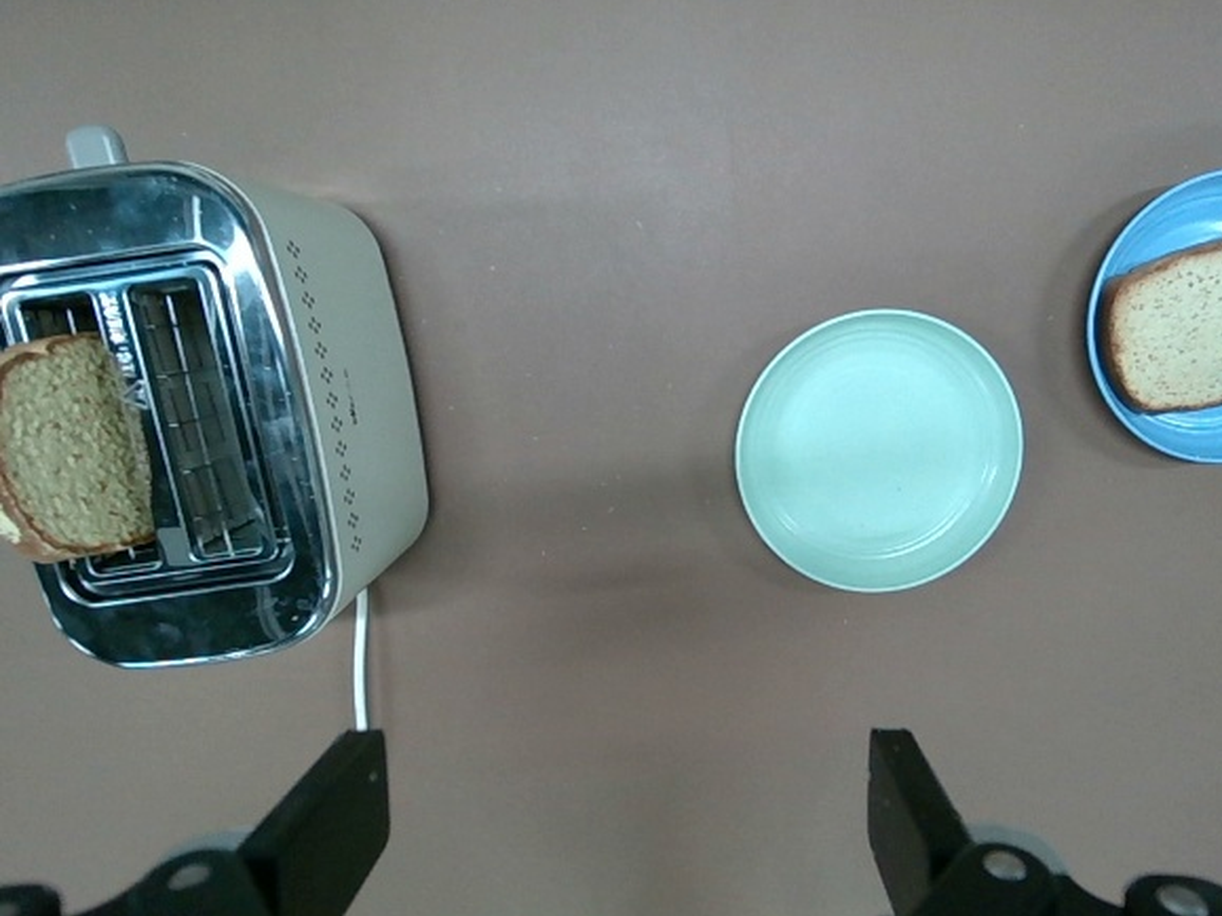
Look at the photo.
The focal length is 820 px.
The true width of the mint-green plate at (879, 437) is 199 millimetres.
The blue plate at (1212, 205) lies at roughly 558 millimetres from the camera.
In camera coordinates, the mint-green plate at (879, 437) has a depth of 582 millimetres.
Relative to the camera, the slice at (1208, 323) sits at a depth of 557 millimetres.
